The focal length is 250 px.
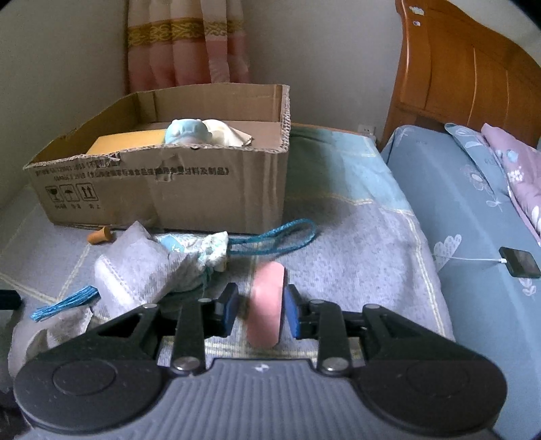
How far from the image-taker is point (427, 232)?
62.9cm

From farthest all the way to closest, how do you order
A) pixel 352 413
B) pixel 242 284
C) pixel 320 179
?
1. pixel 320 179
2. pixel 242 284
3. pixel 352 413

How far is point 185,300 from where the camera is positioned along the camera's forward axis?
0.167 m

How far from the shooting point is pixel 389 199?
26.3 cm

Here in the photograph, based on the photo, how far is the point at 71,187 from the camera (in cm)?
17.9

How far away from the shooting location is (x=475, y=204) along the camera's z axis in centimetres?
48.1

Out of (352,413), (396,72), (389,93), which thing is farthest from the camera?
(389,93)

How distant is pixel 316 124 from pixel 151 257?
1132mm

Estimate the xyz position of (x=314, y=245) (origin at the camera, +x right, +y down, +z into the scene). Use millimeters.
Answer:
(45, 11, 208)

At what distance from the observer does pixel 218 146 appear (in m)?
0.154

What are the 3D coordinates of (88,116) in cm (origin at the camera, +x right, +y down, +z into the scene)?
(-42.4, -28.3, 46.1)

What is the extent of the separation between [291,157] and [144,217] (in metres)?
0.197

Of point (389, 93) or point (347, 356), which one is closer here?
point (347, 356)

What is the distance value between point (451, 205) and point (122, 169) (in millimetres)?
707

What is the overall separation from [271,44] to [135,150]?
3.336ft

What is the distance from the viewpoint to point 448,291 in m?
0.494

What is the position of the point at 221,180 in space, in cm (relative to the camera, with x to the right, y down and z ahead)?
(-2.7, -3.6, 17.0)

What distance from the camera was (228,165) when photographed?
16.2 cm

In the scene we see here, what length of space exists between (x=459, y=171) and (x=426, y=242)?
2.085 ft

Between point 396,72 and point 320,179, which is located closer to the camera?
point 320,179

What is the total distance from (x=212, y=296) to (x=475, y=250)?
58.2cm

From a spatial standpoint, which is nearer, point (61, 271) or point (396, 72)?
point (61, 271)

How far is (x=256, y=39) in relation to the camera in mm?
833
